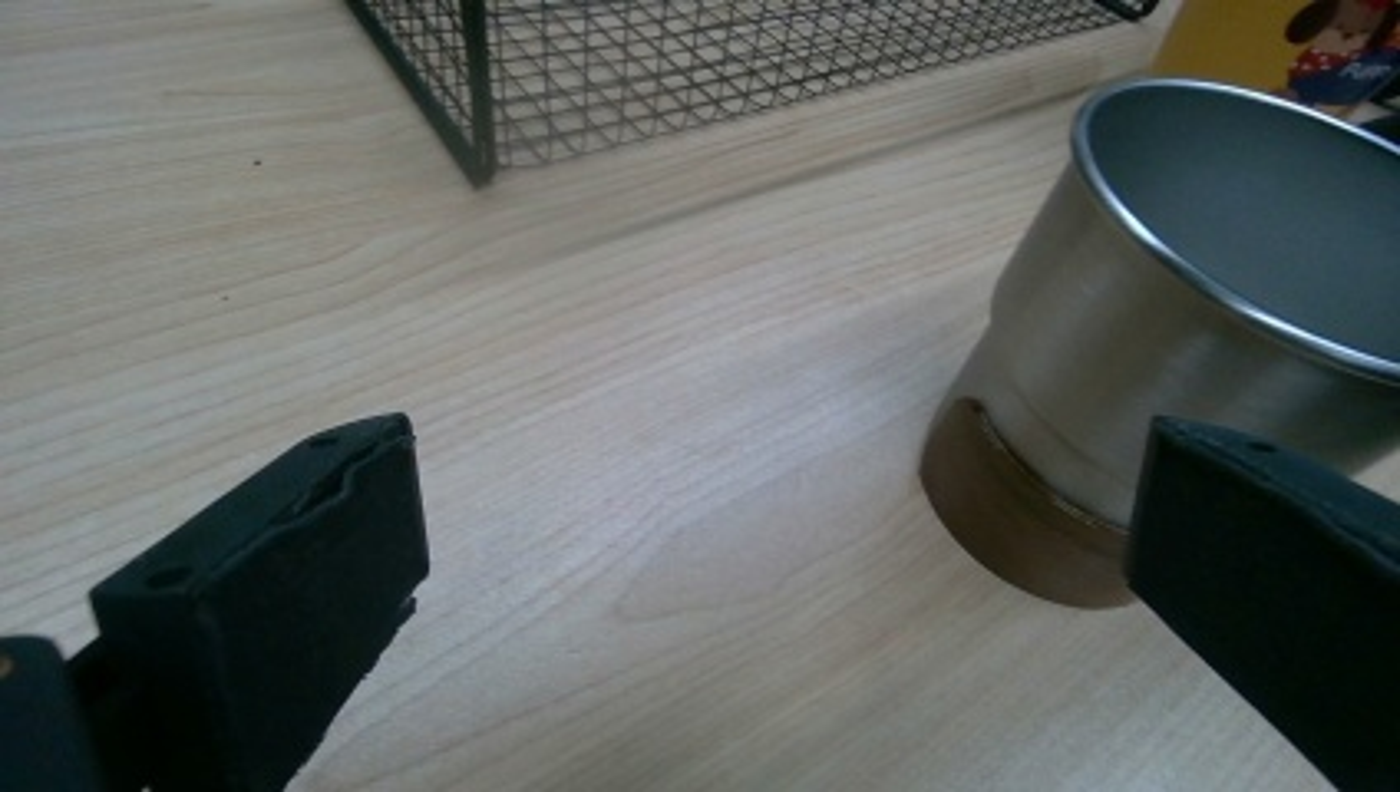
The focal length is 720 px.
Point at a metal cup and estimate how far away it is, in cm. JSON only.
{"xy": [1190, 311], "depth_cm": 10.2}
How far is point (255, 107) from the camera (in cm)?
23.4
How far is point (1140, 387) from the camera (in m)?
0.115
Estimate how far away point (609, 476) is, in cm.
16.8
